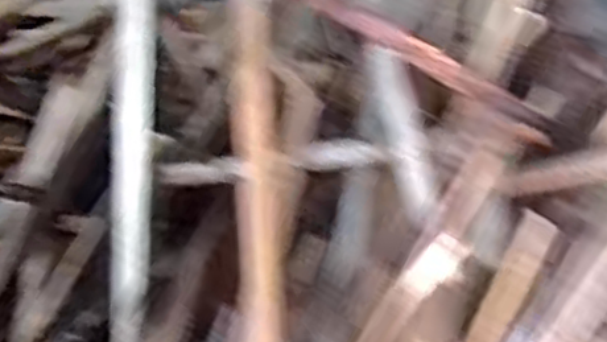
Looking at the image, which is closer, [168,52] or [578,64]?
[578,64]

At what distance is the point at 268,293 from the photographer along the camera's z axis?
0.641 metres

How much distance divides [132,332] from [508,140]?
295 mm

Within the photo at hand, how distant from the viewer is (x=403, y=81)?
2.269ft

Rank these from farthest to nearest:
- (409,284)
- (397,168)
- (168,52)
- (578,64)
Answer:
(168,52), (578,64), (397,168), (409,284)

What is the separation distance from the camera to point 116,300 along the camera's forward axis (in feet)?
2.205

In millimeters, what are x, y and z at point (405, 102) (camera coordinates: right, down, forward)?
(73, -49, 682)

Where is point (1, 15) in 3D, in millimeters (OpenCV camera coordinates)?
(-319, -164, 1004)

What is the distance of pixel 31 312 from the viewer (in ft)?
2.412

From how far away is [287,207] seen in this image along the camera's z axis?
684mm

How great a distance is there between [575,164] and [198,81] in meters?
0.369

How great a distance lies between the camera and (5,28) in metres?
1.006

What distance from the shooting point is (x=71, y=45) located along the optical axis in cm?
104.9

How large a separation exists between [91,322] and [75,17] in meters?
0.443

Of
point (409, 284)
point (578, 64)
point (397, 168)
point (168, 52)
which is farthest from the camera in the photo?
point (168, 52)

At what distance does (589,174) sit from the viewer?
2.206 ft

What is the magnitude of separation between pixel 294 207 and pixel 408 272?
11.7 cm

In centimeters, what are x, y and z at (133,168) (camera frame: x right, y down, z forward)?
(-12.2, -0.2, 69.1)

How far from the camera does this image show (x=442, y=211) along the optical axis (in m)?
0.608

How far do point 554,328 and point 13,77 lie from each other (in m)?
0.642

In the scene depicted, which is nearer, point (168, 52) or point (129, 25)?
point (129, 25)

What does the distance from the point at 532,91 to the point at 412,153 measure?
190 mm

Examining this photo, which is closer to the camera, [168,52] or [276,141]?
[276,141]
